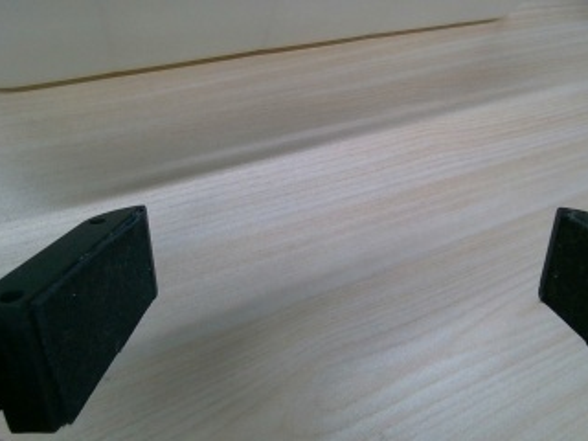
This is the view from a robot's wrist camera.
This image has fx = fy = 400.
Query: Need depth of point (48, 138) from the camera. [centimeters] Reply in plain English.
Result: Measured from the camera, point (48, 138) is 14.1cm away.
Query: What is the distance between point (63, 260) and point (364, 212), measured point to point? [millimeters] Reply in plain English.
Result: From point (63, 260) to point (364, 212) it is 114mm.
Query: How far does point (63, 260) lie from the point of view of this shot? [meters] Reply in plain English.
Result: Point (63, 260) sits 0.070m from the camera.
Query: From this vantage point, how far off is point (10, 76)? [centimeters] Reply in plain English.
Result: From the lens, point (10, 76) is about 13.4cm away.
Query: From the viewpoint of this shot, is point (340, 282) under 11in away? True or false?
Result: True.
